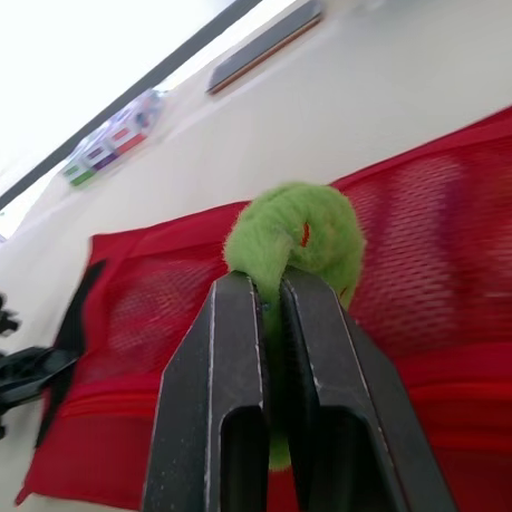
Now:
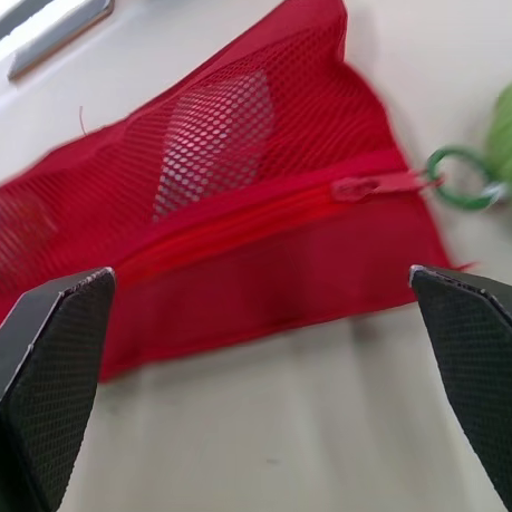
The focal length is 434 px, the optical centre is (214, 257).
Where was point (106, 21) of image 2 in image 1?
[314, 30]
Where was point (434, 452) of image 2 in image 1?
out of view
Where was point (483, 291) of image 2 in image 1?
on the gripper
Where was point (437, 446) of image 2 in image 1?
out of view
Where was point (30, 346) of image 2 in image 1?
on the gripper
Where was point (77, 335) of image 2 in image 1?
on the gripper
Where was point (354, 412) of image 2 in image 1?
out of view
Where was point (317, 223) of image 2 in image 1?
out of view
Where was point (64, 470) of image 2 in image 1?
on the gripper
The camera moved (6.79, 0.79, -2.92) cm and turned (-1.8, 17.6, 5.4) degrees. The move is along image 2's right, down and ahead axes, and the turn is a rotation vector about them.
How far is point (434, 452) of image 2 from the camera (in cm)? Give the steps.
In image 1: out of view, so can't triangulate
Depth ~ 10.3 cm
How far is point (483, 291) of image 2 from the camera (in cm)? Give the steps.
In image 1: it moves with the camera, so can't triangulate
Depth ~ 7.7 cm
